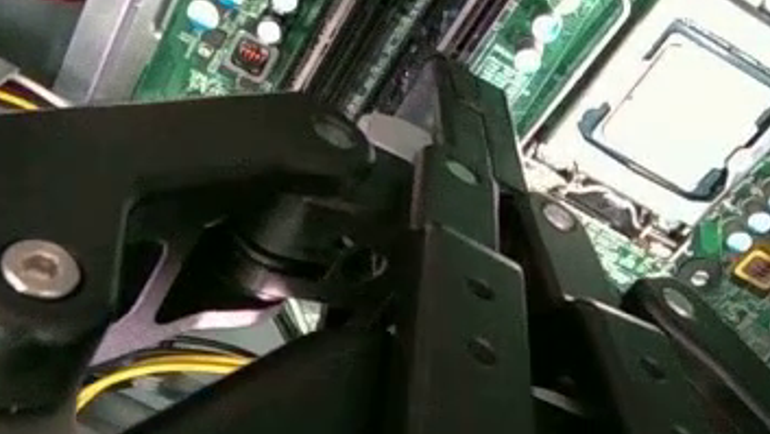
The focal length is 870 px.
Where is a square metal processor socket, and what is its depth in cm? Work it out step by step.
Position in the image: (703, 86)
Edges: (618, 193), (762, 14)
Apparent span = √((762 − 618)² + (193 − 14)²) = 230 px
True span ≈ 5.4 cm
Depth = focal length × true span ÷ apparent span = 870 × 5.4 ÷ 230 = 20.4 cm
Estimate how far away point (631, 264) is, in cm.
23.5
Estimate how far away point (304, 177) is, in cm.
10.9
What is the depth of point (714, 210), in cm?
22.1
